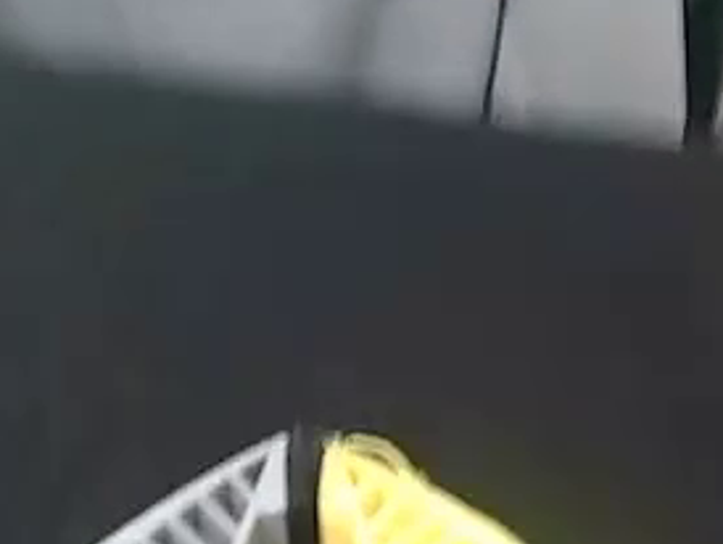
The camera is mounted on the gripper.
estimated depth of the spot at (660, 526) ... 12.5 in
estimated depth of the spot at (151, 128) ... 17.4 in
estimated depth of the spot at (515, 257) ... 15.7 in
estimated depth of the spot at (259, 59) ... 25.0 in
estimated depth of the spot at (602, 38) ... 25.6 in
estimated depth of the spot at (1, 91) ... 17.9 in
